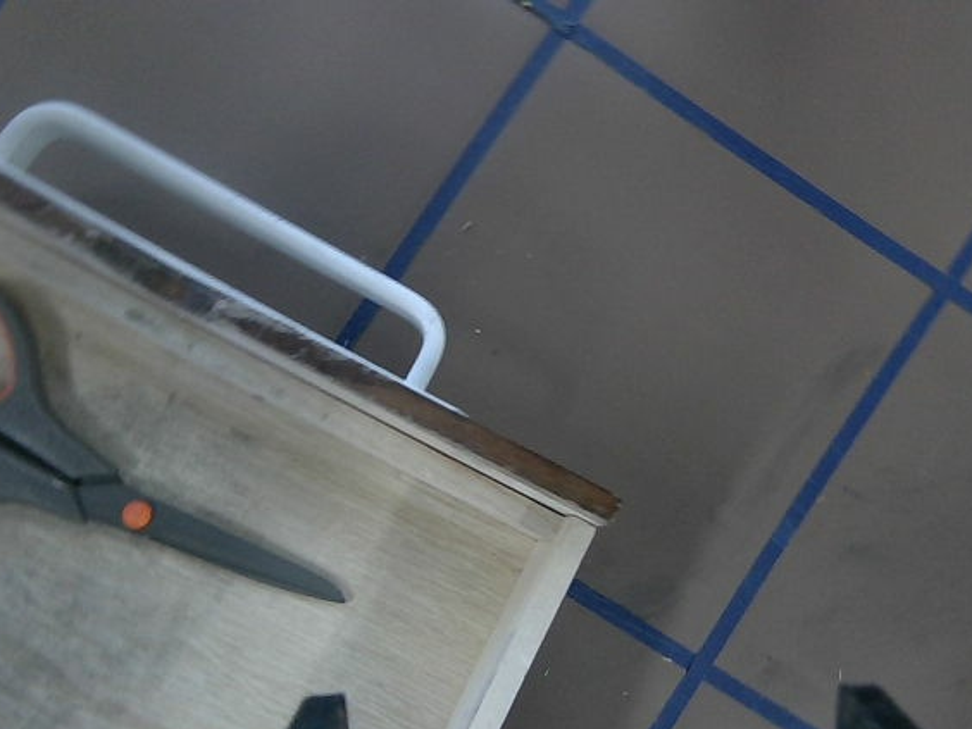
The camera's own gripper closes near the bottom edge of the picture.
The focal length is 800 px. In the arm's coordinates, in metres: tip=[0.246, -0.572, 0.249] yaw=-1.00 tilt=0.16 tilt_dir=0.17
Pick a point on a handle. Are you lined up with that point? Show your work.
Handle: at (50, 121)
Going straight down, the gripper lands at: (547, 606)
Offset right in the picture ~ -0.163 m
Offset up in the picture ~ 0.166 m
Picture right, in the arm's axes = (cos(yaw), sin(yaw)) = (cos(-1.00), sin(-1.00)) = (0.540, -0.841)
Picture up, in the arm's axes = (-sin(yaw), cos(yaw)) = (0.841, 0.540)
Move = offset right * picture right + offset up * picture up = -0.163 * (0.540, -0.841) + 0.166 * (0.841, 0.540) = (0.052, 0.227) m
Goal = tip + move = (0.246, -0.572) + (0.052, 0.227) = (0.298, -0.345) m
Length of the move = sqrt(0.052**2 + 0.227**2) = 0.233 m
Lined up (within 0.02 m)? 0.233 >= 0.02, so no
